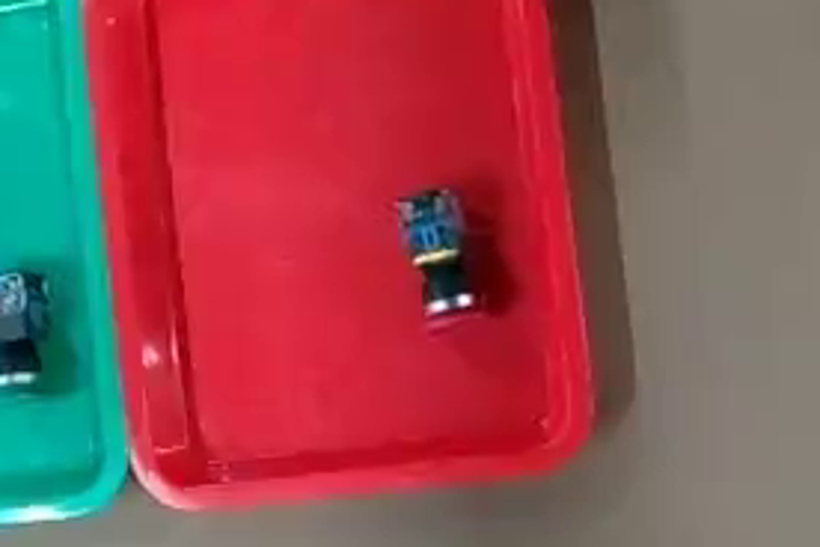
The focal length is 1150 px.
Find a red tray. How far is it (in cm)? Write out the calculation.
Location: (319, 60)
Edge pixels: (109, 215), (561, 166)
Size in the image = √((561 - 109)² + (215 - 166)²) = 455 px
Actual size ≈ 25.9 cm
Distance from the camera = focal length × actual size / size in the image = 1150 × 25.9 / 455 = 65.5 cm
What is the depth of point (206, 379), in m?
0.674
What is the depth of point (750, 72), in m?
0.635
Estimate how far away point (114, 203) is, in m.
0.653
